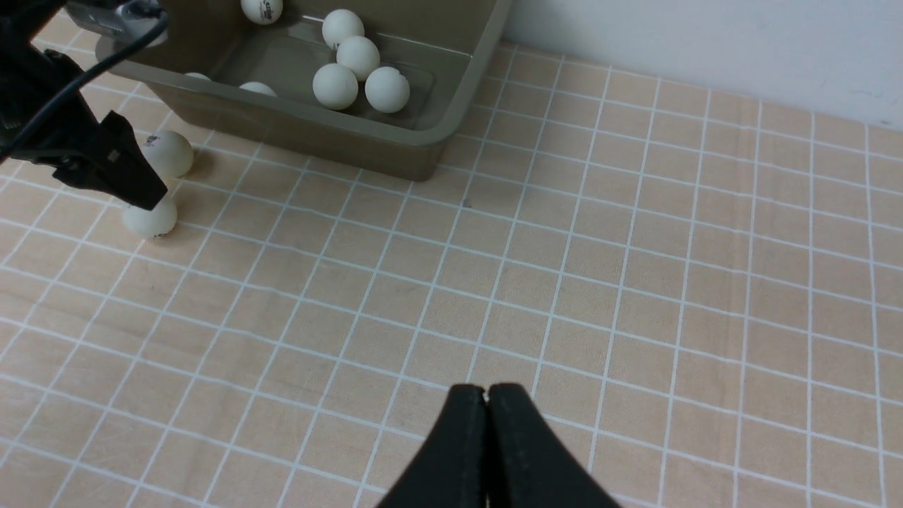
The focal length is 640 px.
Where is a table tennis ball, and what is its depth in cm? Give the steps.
Location: (386, 89)
Edges: (370, 74), (403, 107)
Size in pixels = sqrt((403 - 370)^2 + (107 - 74)^2) = 47 px
True size: about 4.0 cm
Distance = focal length * true size / size in pixels = 640 * 4.0 / 47 = 54.5 cm
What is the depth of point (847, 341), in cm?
48.2
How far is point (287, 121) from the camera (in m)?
0.509
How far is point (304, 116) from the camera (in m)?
0.474
